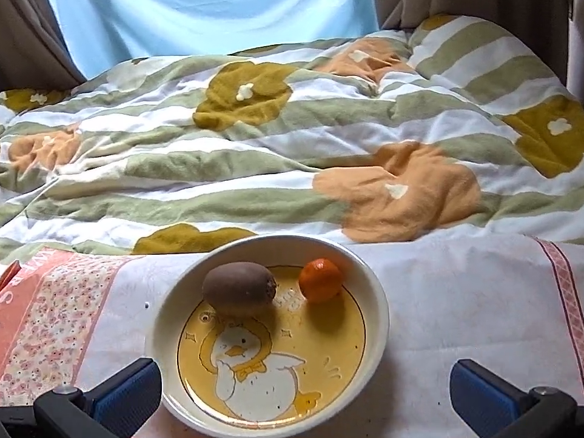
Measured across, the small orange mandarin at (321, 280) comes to 39 millimetres.
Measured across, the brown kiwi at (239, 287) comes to 43 millimetres.
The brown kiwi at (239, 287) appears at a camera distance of 375 millimetres.
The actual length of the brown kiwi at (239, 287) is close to 66 millimetres.
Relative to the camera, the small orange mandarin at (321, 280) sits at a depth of 375 millimetres.
